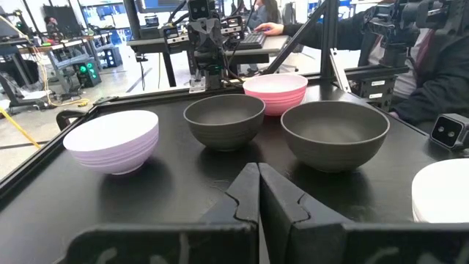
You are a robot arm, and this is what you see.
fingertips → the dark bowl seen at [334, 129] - 13.7 inches
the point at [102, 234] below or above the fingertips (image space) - below
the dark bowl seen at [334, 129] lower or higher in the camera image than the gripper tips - higher
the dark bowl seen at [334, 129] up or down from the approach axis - down
